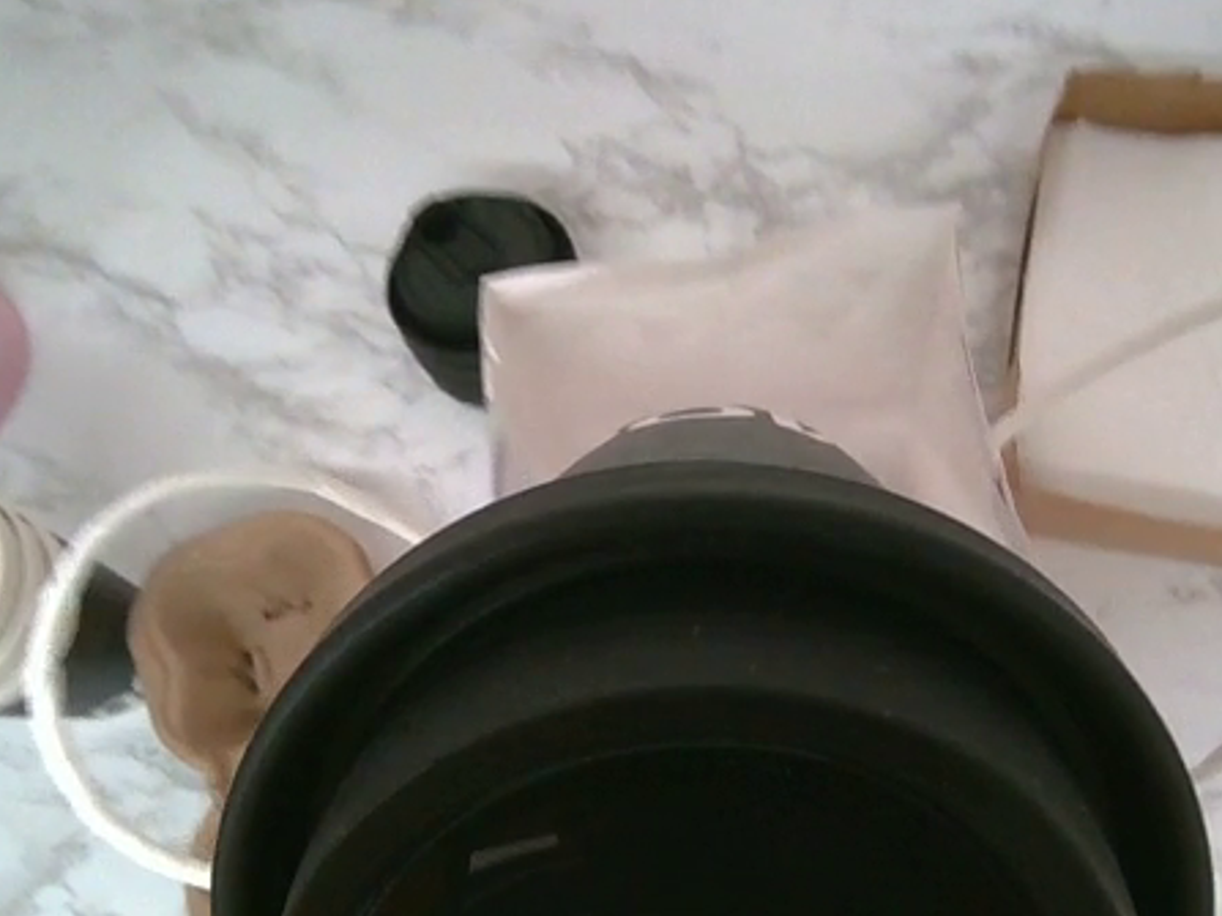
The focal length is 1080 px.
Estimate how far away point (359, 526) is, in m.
0.52
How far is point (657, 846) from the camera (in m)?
0.07
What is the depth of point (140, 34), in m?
0.60
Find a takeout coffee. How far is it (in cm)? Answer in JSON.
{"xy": [714, 865], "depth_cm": 7.4}
